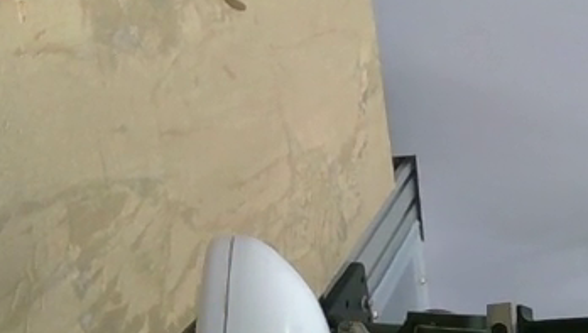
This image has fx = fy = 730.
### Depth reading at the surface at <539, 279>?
I'd estimate 30.2 in.

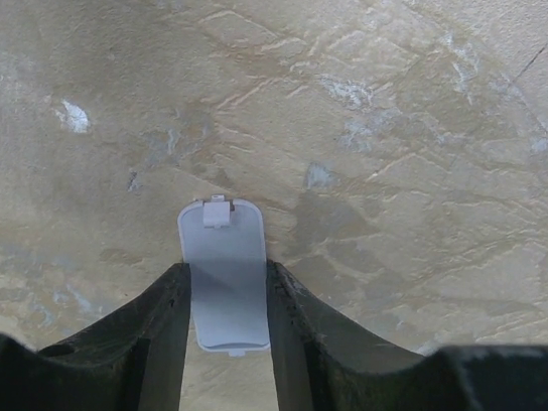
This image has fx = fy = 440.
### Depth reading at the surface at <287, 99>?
I'd estimate 5.1 in.

